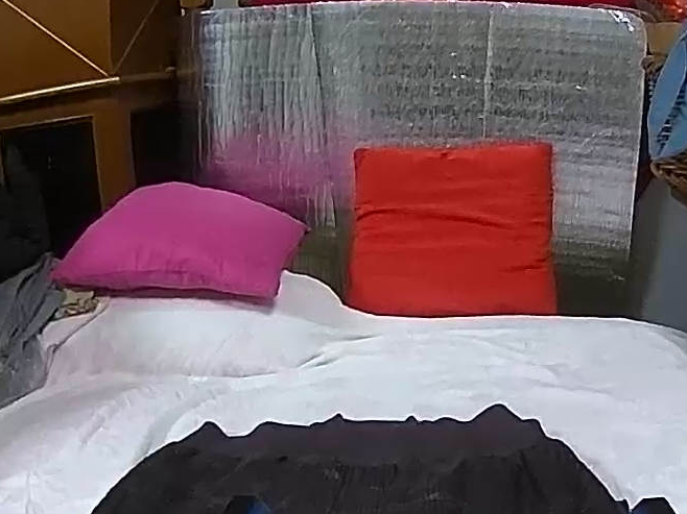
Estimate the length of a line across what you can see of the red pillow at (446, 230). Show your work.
Physical span ~ 37.9 cm
Opposite edges: (349, 232), (551, 228)
Apparent span = sqrt((551 - 349)**2 + (232 - 228)**2) = 202 px
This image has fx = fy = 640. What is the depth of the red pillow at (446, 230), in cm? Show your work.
Depth = focal length * physical span / apparent span = 640 * 37.9 / 202 = 120.1 cm
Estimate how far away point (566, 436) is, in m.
0.76
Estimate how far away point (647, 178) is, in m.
1.24
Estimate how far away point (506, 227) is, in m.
1.17
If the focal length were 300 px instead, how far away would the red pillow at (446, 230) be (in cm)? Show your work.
Depth = focal length * physical span / apparent span = 300 * 37.9 / 202 = 56.3 cm
